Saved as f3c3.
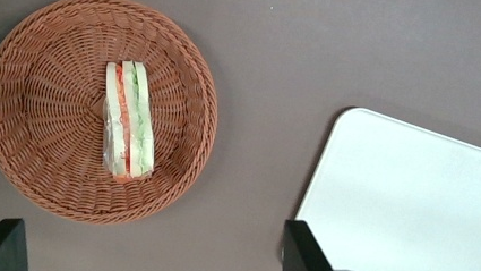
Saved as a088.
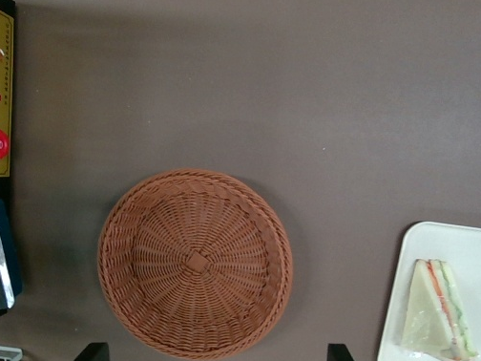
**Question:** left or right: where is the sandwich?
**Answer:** Right.

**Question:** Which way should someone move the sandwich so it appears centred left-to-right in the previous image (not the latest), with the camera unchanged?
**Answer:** Right.

